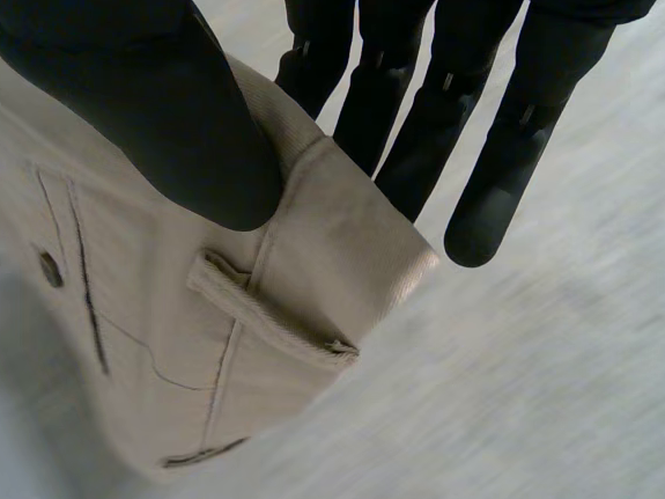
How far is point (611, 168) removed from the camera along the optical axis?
0.563 metres

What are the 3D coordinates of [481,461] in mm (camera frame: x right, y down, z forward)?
(151, 215, 459)

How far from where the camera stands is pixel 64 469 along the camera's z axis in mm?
473

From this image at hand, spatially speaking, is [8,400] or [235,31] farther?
[235,31]

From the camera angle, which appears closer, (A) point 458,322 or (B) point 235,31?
(A) point 458,322

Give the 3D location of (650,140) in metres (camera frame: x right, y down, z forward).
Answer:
(0.403, -0.138, 0.574)

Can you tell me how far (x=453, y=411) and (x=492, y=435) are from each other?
0.044 metres

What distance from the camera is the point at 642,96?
1.957ft

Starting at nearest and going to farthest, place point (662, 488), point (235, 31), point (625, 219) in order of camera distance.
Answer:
point (662, 488), point (625, 219), point (235, 31)

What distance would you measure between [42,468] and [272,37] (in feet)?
1.991

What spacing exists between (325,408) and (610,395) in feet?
0.981

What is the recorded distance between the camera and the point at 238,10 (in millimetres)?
675

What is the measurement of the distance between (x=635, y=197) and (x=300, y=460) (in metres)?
0.495

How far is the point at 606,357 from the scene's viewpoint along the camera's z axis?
48.8 cm

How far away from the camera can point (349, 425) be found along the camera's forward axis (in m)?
0.476

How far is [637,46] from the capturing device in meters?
0.623

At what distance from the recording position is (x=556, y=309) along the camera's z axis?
19.99 inches
